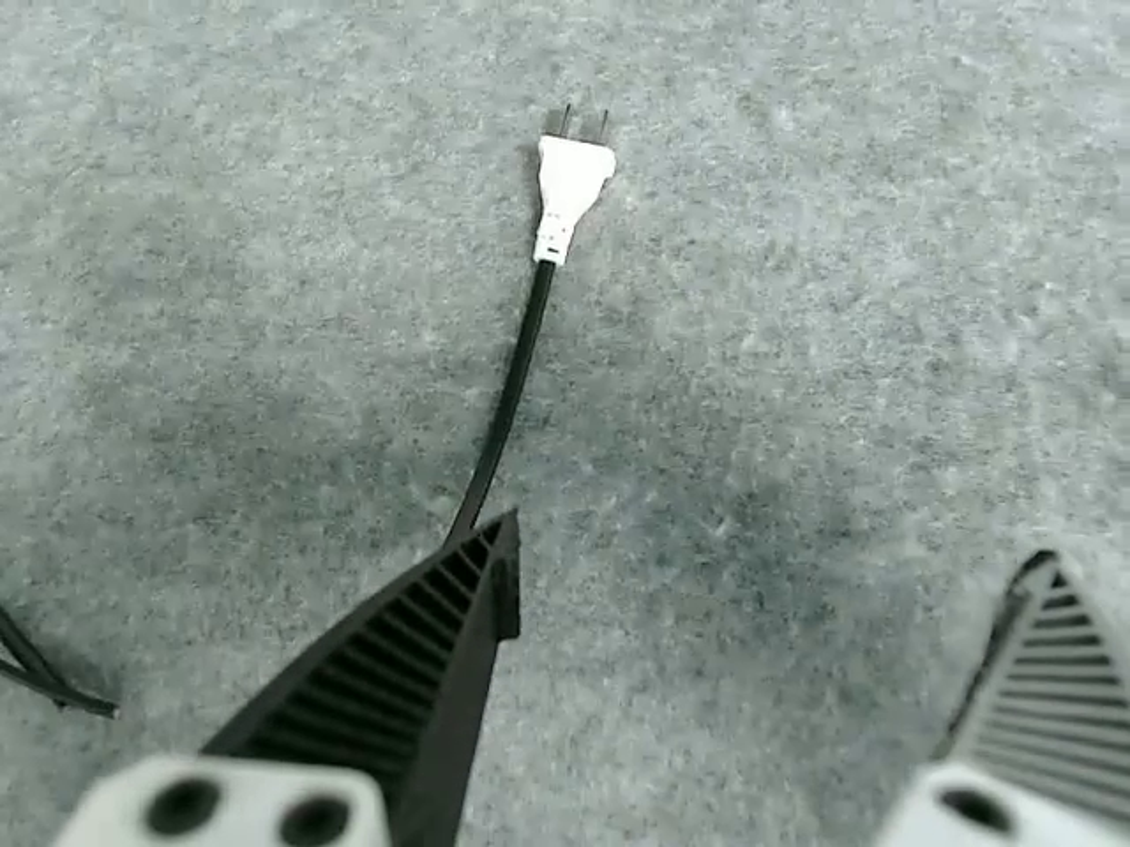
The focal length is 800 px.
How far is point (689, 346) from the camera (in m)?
0.238
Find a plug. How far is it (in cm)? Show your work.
Position in the image: (574, 172)
Endpoints: (539, 184), (600, 188)
Size in pixels = √((600 - 539)² + (188 - 184)²) = 61 px
Physical size ≈ 1.9 cm
Distance from the camera = focal length × physical size / size in pixels = 800 × 1.9 / 61 = 24.9 cm
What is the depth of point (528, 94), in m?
0.267
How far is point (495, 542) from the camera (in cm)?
12.8
